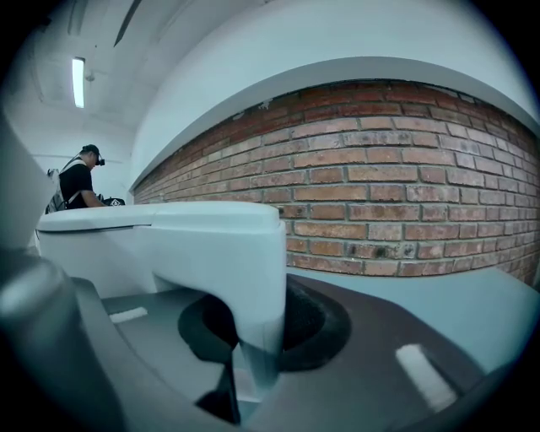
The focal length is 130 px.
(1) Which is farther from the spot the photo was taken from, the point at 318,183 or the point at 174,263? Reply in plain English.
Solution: Farther: the point at 318,183
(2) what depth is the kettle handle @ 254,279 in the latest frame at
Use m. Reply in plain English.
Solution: Depth: 0.065 m.
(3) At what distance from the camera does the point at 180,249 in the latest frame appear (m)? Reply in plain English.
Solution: 0.064 m from the camera.
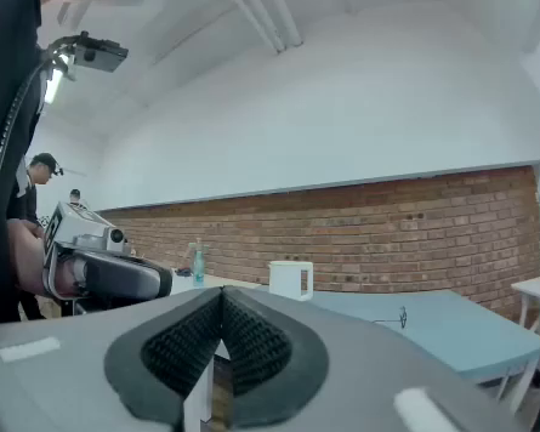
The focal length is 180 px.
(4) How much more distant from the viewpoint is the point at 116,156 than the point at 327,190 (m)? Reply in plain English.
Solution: Approximately 1.363 m.
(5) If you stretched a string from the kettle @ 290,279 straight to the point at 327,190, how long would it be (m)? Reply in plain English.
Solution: Roughly 0.699 m in a straight line.
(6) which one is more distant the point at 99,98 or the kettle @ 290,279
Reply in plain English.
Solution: The point at 99,98 sits farther back.
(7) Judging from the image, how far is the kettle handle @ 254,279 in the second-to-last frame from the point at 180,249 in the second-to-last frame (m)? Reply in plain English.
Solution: Close to 0.046 m.
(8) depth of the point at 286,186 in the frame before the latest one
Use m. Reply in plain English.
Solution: It's roughly 0.451 m from the lens.
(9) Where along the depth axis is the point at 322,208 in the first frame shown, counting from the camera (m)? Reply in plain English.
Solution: Around 0.393 m.
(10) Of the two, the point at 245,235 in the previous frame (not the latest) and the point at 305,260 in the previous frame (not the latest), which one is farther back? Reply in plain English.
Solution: The point at 305,260 in the previous frame (not the latest) is more distant.
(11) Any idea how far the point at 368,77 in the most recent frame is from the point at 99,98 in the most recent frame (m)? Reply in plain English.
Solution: Around 3.657 m, point to point.
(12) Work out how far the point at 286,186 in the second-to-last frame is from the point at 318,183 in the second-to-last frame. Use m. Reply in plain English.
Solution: Straight line: 0.113 m.
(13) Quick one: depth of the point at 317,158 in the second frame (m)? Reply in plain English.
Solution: The depth is 1.168 m.
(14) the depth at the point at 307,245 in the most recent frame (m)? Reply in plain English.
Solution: Roughly 1.258 m from the viewpoint.
